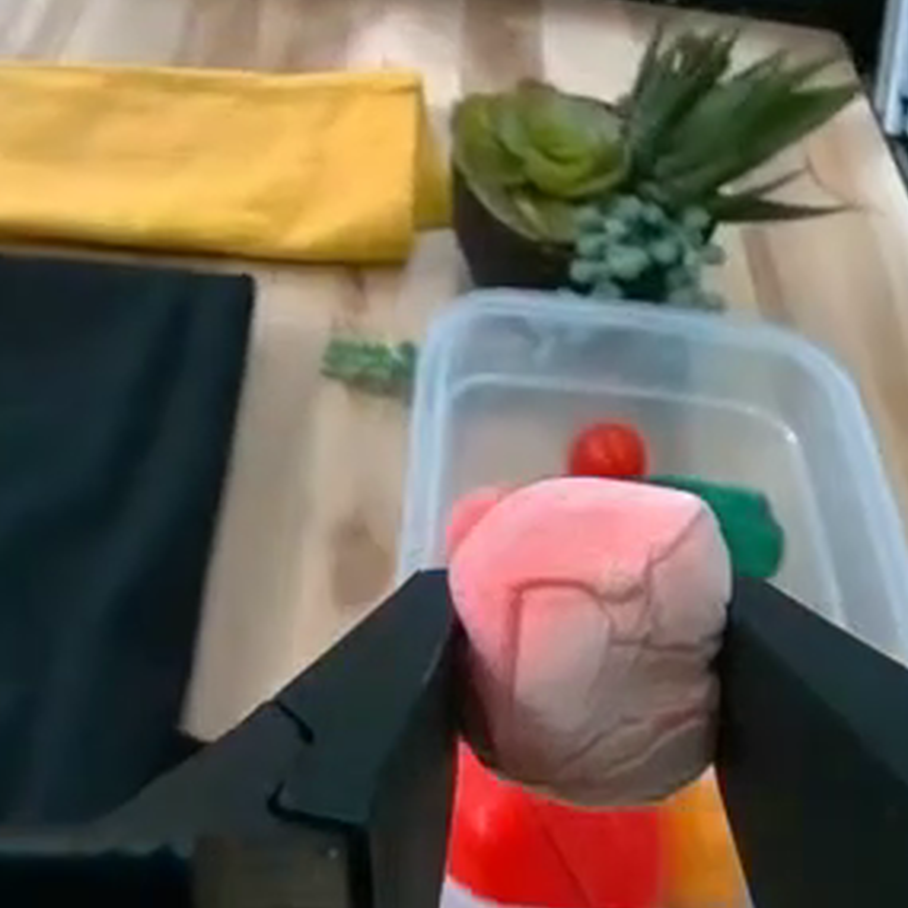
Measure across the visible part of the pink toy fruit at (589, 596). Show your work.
Real size ≈ 3.0 cm
Edges: (589, 479), (589, 804)
Size in pixels = 804 − 479 = 325 px
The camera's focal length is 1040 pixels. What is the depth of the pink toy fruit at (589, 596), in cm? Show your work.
Depth = focal length × real size / size in pixels = 1040 × 3.0 / 325 = 9.6 cm
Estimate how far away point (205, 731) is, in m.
0.283
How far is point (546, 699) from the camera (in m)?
0.091
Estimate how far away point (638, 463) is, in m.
0.305
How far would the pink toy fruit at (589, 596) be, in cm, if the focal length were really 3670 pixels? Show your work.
Depth = focal length × real size / size in pixels = 3670 × 3.0 / 325 = 33.9 cm
